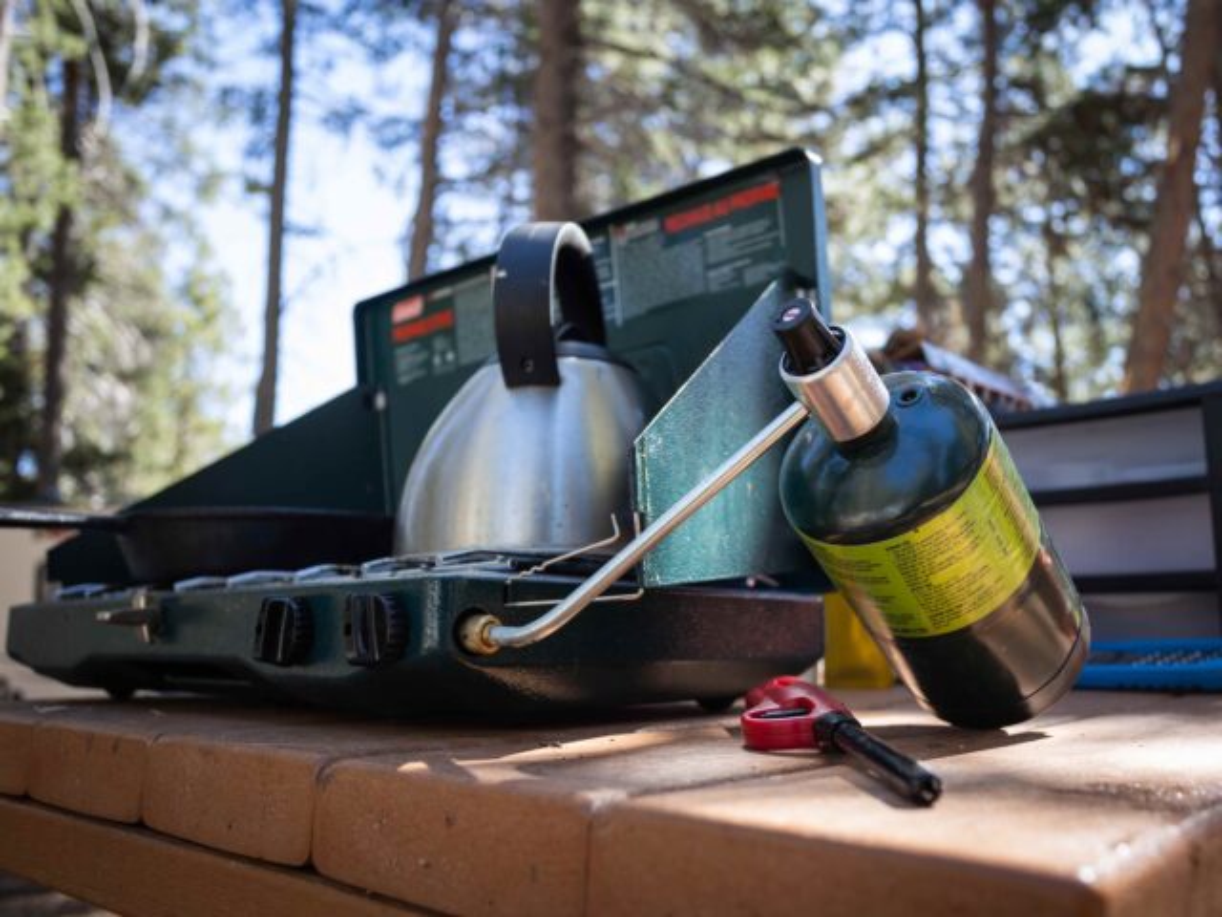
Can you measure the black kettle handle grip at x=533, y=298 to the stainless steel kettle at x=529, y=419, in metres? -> About 0.08 m.
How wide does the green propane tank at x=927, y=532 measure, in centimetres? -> About 12 cm.
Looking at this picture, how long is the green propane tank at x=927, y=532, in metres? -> About 0.27 m.
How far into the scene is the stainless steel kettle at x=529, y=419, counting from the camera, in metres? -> About 1.15 m.
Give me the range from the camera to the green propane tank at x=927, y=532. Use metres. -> About 0.91 m.
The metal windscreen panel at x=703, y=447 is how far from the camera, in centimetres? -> About 105 cm.
